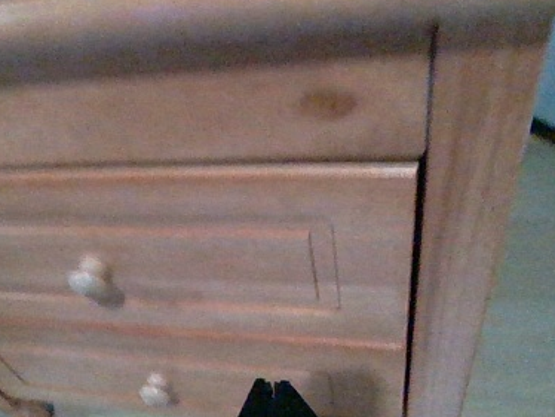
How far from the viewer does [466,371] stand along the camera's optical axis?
1.207 feet

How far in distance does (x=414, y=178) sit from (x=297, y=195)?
53 millimetres

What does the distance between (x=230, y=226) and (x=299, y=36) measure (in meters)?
0.115

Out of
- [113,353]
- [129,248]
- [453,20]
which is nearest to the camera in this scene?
[453,20]

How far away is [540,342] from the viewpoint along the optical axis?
2.116ft

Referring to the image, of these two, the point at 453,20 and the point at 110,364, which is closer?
the point at 453,20

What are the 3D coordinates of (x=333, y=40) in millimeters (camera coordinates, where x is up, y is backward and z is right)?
(60, -222, 19)

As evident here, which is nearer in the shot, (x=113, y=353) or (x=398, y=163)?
(x=398, y=163)

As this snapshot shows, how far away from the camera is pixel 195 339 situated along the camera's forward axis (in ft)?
1.294

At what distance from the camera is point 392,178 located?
10.43 inches

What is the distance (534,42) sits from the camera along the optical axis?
0.698ft

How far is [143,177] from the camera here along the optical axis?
0.288 metres

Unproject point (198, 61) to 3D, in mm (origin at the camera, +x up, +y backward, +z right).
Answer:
(57, -236, -31)

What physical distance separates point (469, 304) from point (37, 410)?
0.492 meters

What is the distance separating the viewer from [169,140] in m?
0.269

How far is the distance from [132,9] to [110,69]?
0.039 m

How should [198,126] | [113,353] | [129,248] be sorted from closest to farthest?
[198,126], [129,248], [113,353]

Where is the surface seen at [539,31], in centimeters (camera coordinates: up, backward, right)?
(5.8, -21.0, 8.6)

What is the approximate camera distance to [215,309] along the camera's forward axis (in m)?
0.364

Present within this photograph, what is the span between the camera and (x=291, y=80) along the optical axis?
0.237 metres

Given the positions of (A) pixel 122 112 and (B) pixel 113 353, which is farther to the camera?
(B) pixel 113 353

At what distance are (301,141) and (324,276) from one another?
9.4 cm

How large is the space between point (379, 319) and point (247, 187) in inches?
4.77
